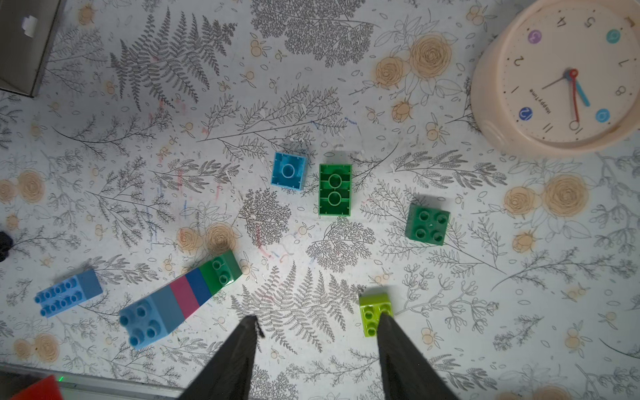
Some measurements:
the beige clock separation from fingertips:
262 mm
